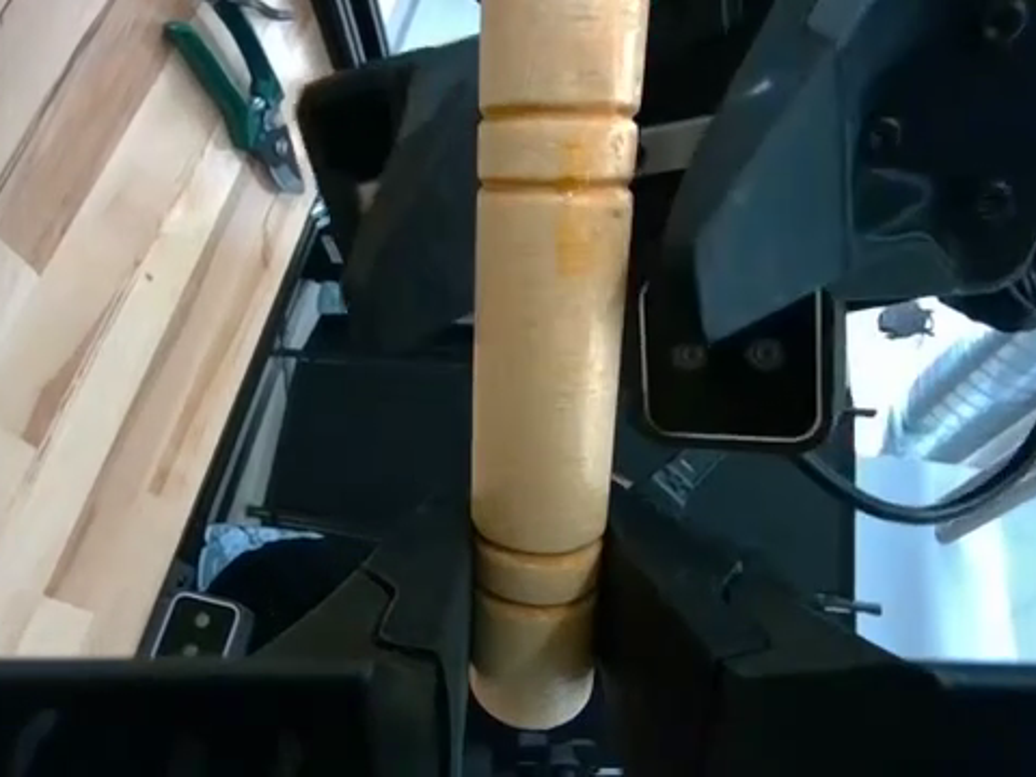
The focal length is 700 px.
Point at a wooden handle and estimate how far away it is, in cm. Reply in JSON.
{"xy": [560, 44], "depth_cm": 6.8}
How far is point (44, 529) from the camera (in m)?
0.327
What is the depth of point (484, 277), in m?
0.078
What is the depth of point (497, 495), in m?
0.084
